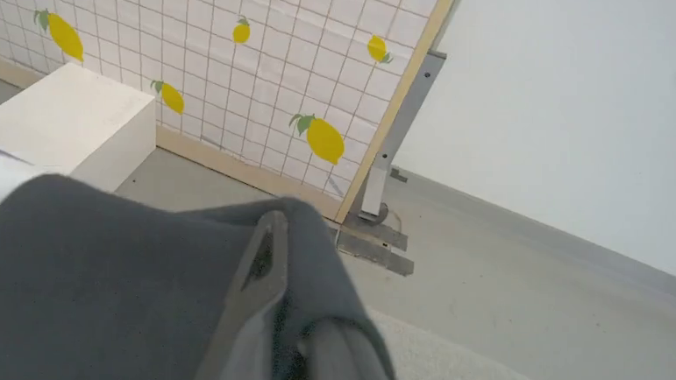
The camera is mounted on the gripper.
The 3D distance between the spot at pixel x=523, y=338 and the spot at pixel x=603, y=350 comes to 177 mm.
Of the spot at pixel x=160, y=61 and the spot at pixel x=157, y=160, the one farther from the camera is the spot at pixel x=157, y=160.
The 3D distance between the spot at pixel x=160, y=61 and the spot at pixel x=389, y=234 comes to 588 mm.
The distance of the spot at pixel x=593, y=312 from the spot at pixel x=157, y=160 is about 982 mm.
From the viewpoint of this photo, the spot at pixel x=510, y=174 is 962 mm away.
